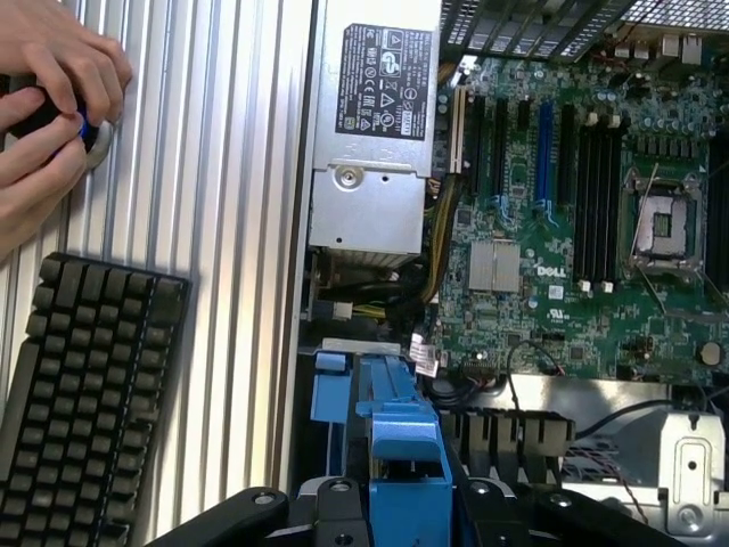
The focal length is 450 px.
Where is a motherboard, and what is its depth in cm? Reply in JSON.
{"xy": [588, 253], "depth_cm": 39.4}
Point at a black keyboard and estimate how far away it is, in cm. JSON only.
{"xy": [92, 370], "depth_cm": 36.6}
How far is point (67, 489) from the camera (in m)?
0.360
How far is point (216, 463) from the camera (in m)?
0.404
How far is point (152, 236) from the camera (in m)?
0.405
